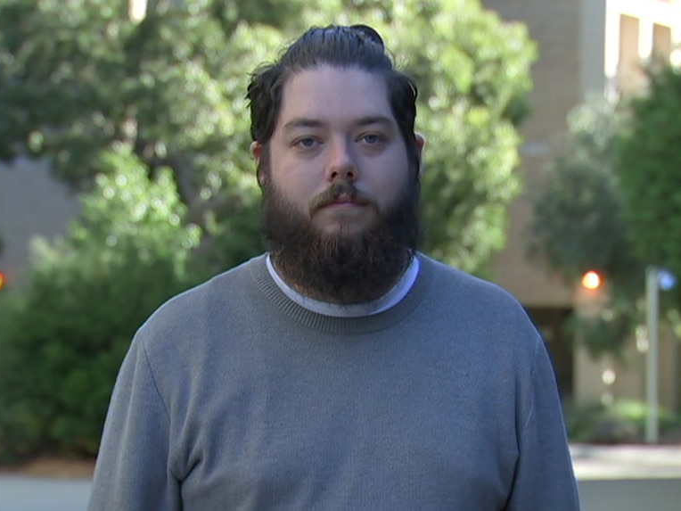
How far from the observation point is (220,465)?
8.57 feet

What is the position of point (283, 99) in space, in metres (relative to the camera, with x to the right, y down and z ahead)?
(-0.11, -0.30, 2.74)

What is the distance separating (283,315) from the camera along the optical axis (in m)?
2.75

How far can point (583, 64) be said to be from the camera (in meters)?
43.7

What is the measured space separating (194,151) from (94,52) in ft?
8.43

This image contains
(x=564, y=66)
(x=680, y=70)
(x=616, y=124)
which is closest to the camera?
(x=680, y=70)

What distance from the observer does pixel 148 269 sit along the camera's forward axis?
19115mm

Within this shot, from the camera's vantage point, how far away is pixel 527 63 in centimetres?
2977

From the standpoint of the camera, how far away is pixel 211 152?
24382mm

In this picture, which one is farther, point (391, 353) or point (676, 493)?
point (676, 493)

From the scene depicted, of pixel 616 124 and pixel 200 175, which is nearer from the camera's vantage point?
pixel 200 175

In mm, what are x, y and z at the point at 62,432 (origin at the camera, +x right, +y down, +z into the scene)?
(-3565, 2266, 18143)

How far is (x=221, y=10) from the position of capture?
25398 mm

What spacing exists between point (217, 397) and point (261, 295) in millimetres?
237

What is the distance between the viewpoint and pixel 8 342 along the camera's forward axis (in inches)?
750

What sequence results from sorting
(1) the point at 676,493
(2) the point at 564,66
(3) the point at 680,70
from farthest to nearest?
(2) the point at 564,66
(3) the point at 680,70
(1) the point at 676,493

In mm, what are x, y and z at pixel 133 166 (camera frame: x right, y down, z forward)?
(-3160, -1359, 21551)

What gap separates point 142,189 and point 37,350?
10.6ft

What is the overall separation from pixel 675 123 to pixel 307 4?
6.95 m

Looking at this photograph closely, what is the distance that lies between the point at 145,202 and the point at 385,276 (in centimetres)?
1839

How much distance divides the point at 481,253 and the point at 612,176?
9129 millimetres

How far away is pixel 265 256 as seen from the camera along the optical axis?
9.51 ft

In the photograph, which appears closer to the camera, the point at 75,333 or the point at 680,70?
the point at 75,333
